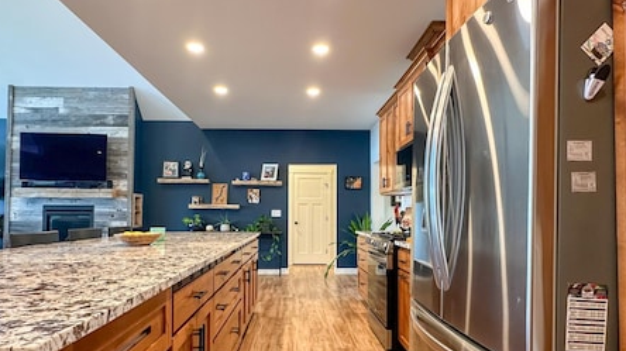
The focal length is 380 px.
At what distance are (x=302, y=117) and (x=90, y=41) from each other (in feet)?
11.3

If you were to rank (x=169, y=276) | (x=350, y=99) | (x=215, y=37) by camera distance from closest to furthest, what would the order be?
(x=169, y=276) → (x=215, y=37) → (x=350, y=99)

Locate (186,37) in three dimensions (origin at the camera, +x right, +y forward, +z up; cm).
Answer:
(-108, 333, 117)

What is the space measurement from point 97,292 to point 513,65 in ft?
4.07

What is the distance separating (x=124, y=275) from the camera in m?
1.15

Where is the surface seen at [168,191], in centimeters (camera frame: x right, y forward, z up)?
(-267, 695, -30)

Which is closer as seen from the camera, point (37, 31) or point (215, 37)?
point (215, 37)

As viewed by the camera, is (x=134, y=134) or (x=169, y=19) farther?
(x=134, y=134)

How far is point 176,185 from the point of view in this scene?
6.95m

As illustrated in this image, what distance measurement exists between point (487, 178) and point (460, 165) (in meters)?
0.15

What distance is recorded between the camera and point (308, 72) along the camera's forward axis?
4171 mm

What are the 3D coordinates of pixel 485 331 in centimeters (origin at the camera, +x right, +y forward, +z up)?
(50, 109, -46)

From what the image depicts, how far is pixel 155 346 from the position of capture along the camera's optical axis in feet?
3.54

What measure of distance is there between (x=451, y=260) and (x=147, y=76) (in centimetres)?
400

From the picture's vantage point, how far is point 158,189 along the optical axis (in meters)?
6.96

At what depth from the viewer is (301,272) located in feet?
21.7

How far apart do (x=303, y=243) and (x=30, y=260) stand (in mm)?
5658

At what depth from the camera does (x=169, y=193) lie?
22.8 feet

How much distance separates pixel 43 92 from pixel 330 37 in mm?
5874

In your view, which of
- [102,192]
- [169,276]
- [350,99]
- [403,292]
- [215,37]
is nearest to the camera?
[169,276]

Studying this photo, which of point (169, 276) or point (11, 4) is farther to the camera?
point (11, 4)

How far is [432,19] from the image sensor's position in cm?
300

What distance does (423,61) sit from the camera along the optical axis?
120 inches
